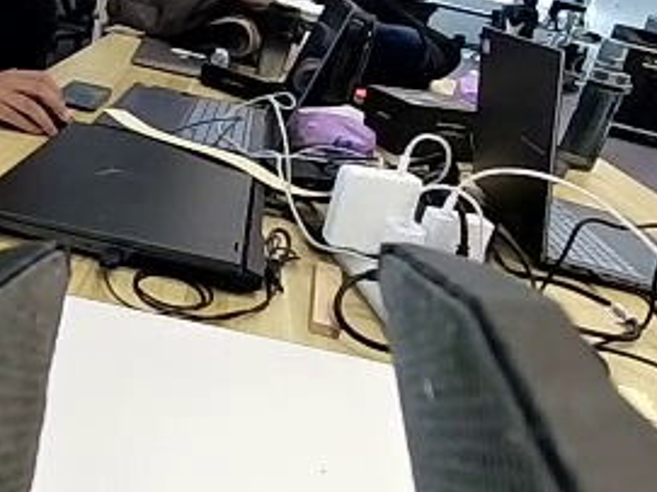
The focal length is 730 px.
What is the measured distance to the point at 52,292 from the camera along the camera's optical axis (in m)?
0.089

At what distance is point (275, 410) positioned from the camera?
1.506 ft

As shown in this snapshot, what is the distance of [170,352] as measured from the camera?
0.487 m

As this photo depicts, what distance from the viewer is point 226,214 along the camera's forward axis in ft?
2.355

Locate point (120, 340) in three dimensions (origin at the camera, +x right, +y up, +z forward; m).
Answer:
(-0.141, -0.064, 0.481)

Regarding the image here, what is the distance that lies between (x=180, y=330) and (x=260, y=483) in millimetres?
155

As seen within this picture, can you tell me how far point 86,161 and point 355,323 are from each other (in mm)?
349

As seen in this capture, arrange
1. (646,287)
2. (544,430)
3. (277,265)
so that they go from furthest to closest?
(646,287) > (277,265) > (544,430)

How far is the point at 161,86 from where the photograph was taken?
51.15 inches

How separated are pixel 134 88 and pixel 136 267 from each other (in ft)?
2.390

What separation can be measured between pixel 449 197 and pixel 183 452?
0.378m

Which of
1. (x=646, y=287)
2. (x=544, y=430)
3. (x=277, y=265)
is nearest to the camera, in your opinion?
(x=544, y=430)

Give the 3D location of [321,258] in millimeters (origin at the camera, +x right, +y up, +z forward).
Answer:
(-9, -12, 742)

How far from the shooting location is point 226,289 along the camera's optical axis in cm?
61.4

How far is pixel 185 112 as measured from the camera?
113.8 centimetres

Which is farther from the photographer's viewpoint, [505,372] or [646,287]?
[646,287]

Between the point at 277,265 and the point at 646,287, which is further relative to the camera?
the point at 646,287

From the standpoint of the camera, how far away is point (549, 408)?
2.51 inches

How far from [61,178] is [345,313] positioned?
1.007 feet

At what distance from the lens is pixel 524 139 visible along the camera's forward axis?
3.121 ft

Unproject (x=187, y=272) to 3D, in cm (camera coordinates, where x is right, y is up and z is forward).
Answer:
(-11.8, -2.2, 60.5)

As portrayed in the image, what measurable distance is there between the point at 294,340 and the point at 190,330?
0.091 m
